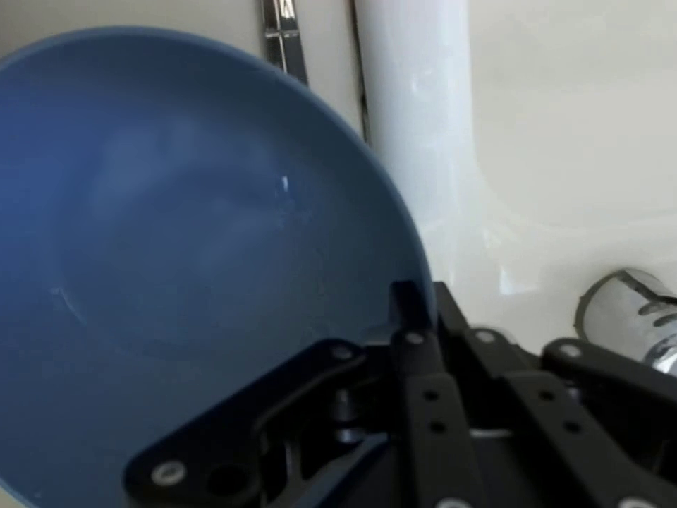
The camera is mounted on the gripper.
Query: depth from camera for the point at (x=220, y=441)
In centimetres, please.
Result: 9.1 cm
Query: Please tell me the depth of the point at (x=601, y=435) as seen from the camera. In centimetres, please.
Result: 8.7 cm
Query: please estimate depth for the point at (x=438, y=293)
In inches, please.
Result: 6.3 in
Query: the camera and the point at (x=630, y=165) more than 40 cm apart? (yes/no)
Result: no
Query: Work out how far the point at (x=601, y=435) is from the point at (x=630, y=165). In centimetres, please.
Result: 18.1 cm
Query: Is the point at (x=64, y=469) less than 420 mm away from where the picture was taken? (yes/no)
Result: yes
